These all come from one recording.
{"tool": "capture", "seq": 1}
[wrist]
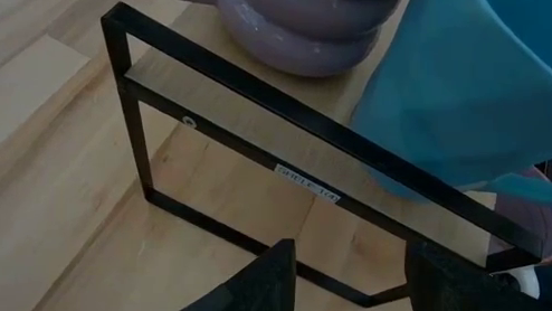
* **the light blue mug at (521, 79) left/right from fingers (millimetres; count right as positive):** +45
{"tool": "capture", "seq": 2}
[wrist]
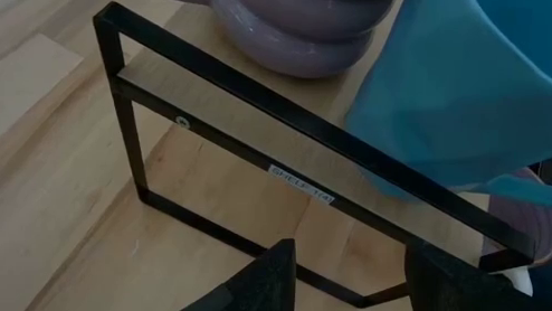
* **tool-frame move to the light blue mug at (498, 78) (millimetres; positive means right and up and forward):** (+40, +51, +11)
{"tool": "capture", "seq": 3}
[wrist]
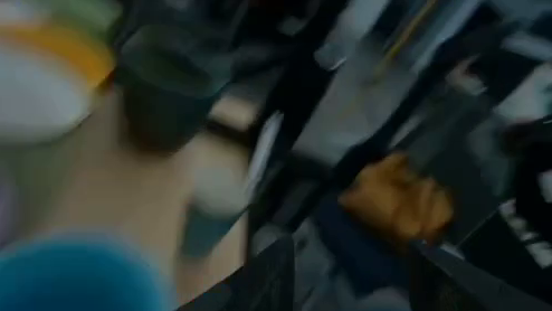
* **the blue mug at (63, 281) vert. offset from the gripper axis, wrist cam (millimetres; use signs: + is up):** -54
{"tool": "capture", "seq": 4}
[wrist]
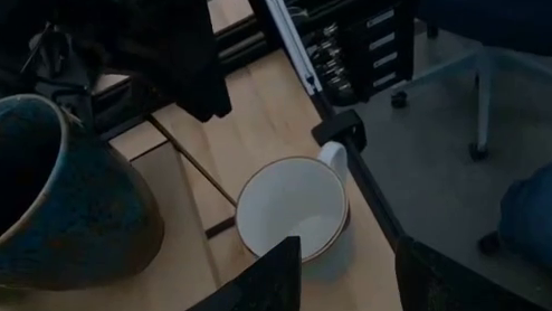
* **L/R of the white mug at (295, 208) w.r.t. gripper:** left
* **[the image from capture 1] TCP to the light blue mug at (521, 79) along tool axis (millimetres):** 8
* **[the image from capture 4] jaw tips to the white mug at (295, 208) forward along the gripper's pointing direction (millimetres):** 188
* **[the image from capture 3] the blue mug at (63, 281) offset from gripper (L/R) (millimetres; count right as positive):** -150
